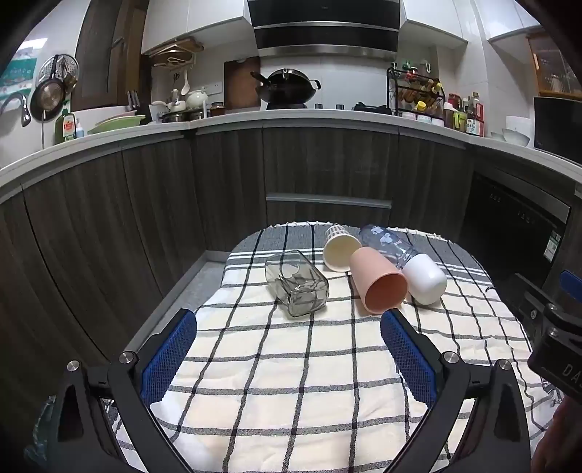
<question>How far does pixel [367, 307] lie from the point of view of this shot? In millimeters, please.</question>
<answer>approximately 308 mm</answer>
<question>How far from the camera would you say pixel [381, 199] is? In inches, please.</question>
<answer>approximately 37.1 in</answer>
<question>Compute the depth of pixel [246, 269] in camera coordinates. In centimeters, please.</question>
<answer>approximately 41.6 cm</answer>
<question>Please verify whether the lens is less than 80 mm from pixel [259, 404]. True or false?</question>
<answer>false</answer>
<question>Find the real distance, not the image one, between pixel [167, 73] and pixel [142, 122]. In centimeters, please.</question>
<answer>approximately 58.4 cm</answer>
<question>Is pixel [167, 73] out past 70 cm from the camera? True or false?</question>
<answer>true</answer>
